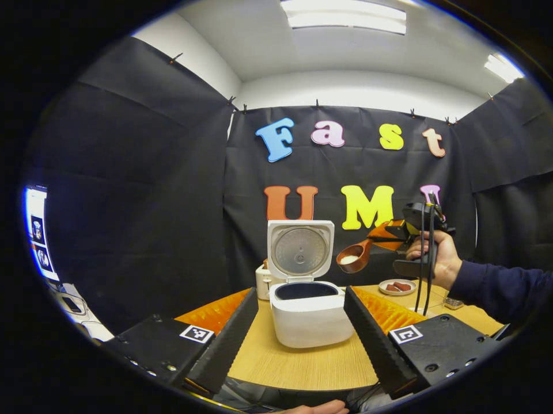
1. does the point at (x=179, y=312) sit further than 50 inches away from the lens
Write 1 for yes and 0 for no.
0
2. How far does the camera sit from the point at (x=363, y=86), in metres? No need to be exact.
1.18 metres.
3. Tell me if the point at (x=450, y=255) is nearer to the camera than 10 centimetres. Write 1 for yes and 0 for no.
0
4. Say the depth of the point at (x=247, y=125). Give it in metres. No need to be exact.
1.18 metres.
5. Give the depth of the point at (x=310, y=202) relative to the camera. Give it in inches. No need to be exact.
41 inches.
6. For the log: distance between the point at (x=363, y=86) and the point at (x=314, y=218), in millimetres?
1430 millimetres.
